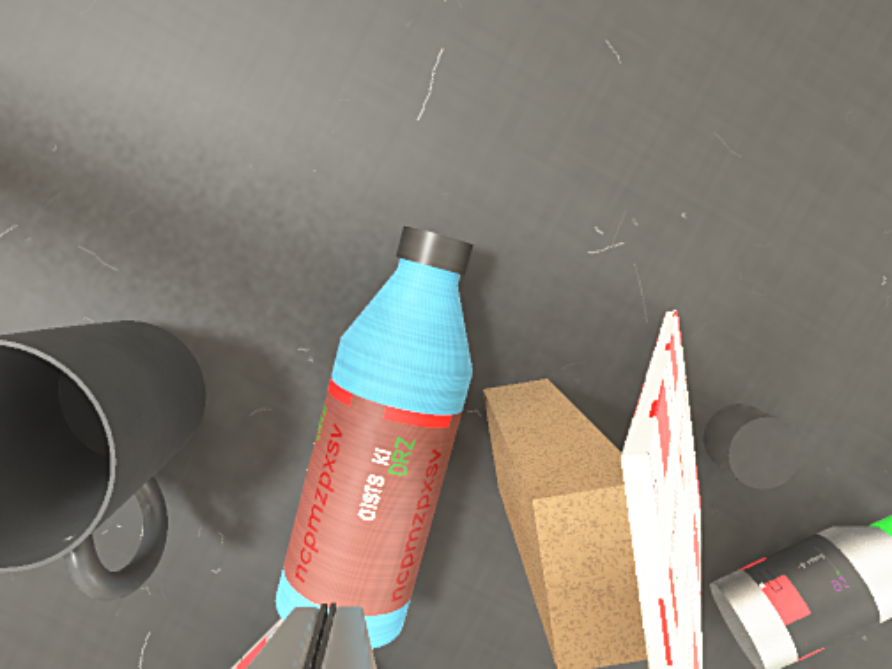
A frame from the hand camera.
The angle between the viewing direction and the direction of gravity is 7 deg.
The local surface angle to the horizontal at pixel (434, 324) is 32 deg.
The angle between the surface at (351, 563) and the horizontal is 2 deg.
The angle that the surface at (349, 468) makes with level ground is 23 deg.
